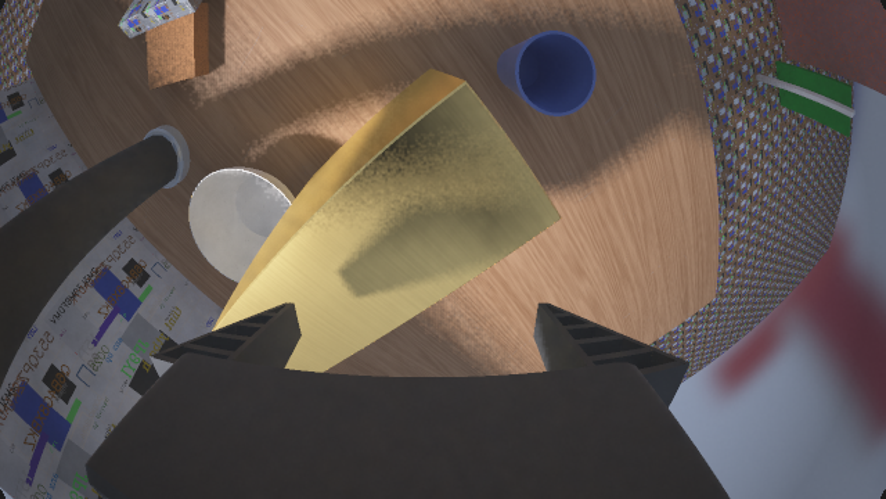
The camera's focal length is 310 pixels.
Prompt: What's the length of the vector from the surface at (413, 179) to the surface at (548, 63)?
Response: 27cm.

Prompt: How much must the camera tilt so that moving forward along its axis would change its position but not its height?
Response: 56°.

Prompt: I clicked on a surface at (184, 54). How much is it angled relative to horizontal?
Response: 0°.

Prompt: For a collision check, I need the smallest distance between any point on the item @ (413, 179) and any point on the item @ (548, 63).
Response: 4cm.

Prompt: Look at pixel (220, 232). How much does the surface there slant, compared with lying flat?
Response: 61°.

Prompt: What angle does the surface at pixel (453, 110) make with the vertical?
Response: 90°.

